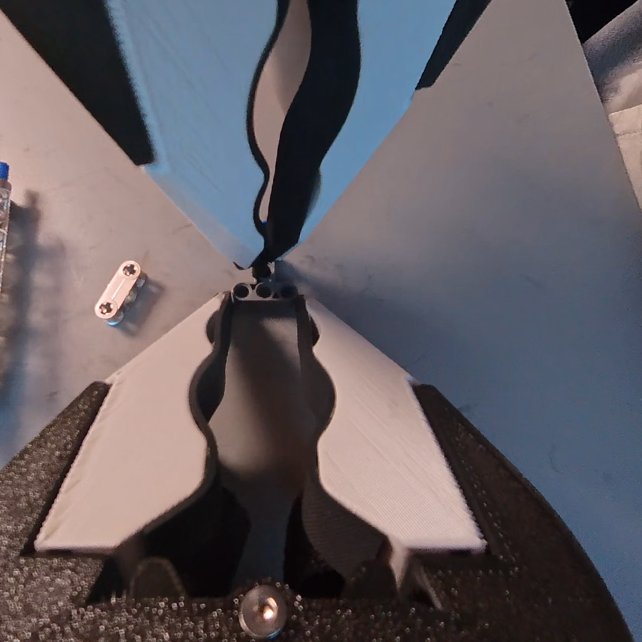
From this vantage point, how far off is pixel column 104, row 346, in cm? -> Estimated at 14.0 cm.
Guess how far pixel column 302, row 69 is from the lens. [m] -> The depth is 0.183 m.
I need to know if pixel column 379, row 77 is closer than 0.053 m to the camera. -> No
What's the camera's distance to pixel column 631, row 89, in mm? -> Estimated at 222 mm.
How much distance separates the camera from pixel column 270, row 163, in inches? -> Close to 6.9 in.
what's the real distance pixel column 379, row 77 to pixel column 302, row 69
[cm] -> 11.3 cm
